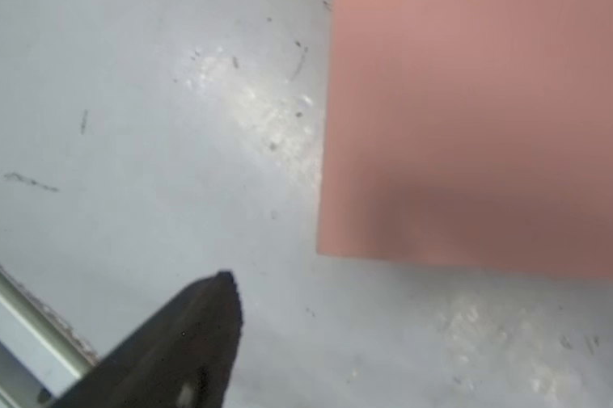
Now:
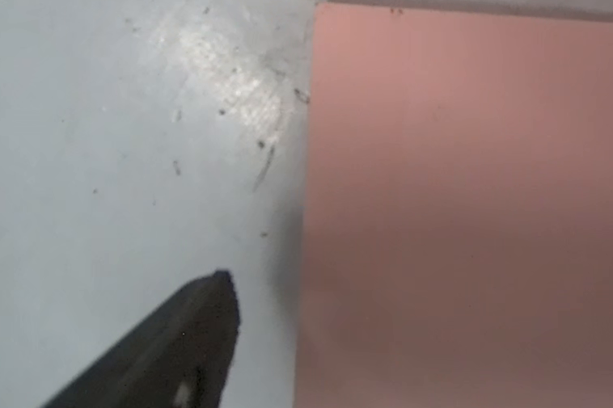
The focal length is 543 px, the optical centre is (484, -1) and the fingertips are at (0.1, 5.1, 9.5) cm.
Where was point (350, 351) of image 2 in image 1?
[362, 196]
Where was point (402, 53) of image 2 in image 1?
out of view
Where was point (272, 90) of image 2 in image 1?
[306, 2]
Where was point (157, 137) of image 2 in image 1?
[221, 39]
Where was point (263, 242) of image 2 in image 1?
[298, 121]
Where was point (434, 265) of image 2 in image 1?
[427, 132]
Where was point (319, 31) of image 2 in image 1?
out of view
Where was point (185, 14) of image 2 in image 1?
out of view
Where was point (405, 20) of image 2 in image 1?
out of view
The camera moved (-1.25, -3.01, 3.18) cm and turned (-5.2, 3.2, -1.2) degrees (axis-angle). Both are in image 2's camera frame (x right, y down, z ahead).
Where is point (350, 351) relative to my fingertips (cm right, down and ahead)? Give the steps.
Same point in image 1: (362, 196)
Lens distortion: small
Without the rotation = (362, 196) rotated by (5.2, -3.2, 1.2) degrees = (330, 141)
Disparity in y = 141 - 351 = -210 px
Pixels from centre = 141 - (-1) = 142 px
Depth = (focal length · move down - pixels from centre · move ahead) / disparity = (543 · (-3.01) - 142 · 3.18) / (-210) = (-1634.43 - 451.56) / (-210) = -2085.99 / (-210) = 9.9 cm
Right of the camera ≈ -2.4 cm
Down from the camera ≈ 6.0 cm
Offset = (right, down, depth) - fingertips = (-2.4, 6.0, 9.9) - (0.1, 5.1, 9.5) = (-2.5, 0.9, 0.4) cm
Between the fingers? maybe
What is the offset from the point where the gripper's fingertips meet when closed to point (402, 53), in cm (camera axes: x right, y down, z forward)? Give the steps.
Same point in image 1: out of view, so can't triangulate
Estimated depth ≈ 10.3 cm
Right of the camera = (x - centre x) · depth / focal length = (402 - 484) · 10.3 / 543 = -1.6 cm
Down from the camera = (y - centre y) · depth / focal length = (53 - (-1)) · 10.3 / 543 = 1.0 cm
Offset = (right, down, depth) - fingertips = (-1.6, 1.0, 10.3) - (0.1, 5.1, 9.5) = (-1.7, -4.1, 0.8) cm
Between the fingers? no
